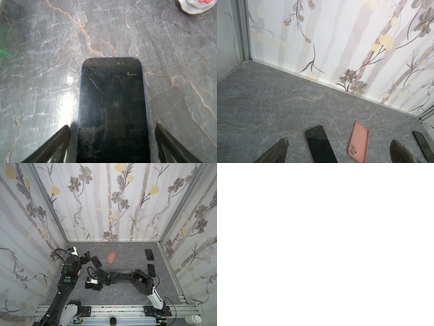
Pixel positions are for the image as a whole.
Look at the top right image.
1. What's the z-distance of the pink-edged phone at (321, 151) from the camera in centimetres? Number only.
33.6
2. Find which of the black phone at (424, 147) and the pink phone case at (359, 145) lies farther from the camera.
black phone
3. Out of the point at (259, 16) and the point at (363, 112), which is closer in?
point at (259, 16)
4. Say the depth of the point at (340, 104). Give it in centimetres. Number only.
52.0
